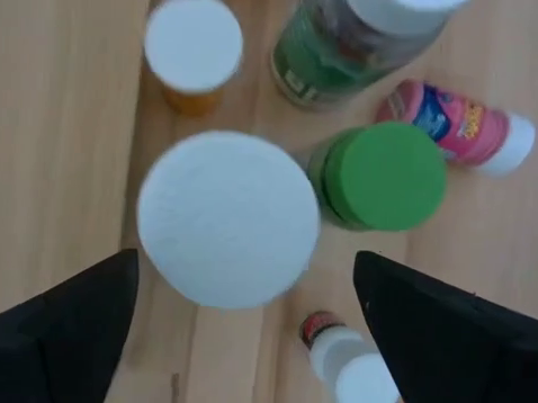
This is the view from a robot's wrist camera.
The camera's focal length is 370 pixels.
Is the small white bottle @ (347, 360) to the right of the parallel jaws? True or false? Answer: True.
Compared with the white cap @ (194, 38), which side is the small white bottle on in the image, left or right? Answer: Right.
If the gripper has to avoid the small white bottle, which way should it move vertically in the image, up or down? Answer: Up.
